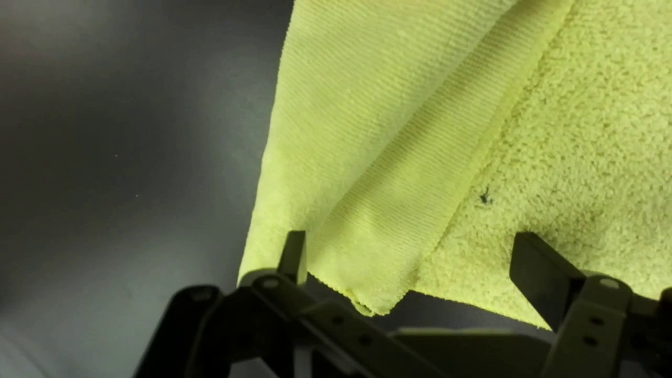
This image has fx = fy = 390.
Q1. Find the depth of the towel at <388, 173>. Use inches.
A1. 6.2

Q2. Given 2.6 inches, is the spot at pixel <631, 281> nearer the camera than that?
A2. nope

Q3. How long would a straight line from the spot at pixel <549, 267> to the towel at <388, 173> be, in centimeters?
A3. 6.7

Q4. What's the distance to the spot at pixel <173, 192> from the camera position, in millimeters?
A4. 235

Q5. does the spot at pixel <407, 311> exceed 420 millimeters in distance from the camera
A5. nope

